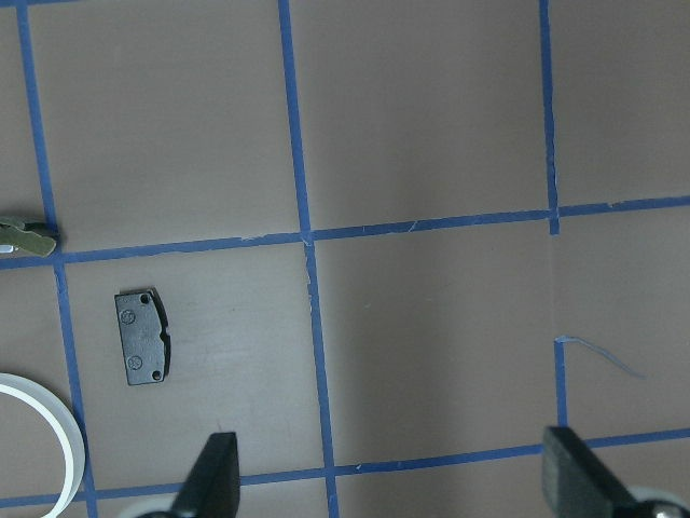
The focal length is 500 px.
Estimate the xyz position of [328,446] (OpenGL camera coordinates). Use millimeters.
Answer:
(-20, -186, -503)

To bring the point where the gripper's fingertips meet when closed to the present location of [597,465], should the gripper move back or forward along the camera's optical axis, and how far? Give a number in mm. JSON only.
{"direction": "back", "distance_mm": 39}

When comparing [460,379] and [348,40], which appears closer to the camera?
[348,40]

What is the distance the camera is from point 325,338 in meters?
0.493

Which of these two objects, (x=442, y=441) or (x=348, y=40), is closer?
(x=348, y=40)

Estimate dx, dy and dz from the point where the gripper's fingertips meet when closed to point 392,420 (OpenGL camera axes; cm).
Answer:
(3.3, -10.3, -34.3)

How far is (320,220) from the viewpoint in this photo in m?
0.482

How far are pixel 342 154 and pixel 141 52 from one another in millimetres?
207

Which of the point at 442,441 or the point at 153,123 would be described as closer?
the point at 153,123

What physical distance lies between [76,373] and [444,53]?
0.470m

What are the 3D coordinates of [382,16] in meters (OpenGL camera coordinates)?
(0.032, 0.228, -0.467)

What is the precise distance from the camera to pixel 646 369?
1.668 ft

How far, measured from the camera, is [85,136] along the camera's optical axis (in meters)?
0.467

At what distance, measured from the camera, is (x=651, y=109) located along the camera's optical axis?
484mm

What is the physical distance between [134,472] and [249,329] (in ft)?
0.609

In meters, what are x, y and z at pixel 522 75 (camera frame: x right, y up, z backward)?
(0.166, 0.177, -0.477)

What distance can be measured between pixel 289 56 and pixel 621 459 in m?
0.523

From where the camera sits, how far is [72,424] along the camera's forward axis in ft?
1.588

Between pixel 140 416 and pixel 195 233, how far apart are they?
0.189 meters

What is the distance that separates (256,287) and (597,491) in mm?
402

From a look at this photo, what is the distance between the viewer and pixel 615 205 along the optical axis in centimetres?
49.2

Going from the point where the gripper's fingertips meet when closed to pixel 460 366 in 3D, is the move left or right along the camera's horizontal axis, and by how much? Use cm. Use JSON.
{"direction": "right", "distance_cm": 10.0}

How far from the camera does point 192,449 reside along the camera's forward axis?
498 mm

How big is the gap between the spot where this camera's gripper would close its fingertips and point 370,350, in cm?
33.7

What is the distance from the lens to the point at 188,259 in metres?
0.481
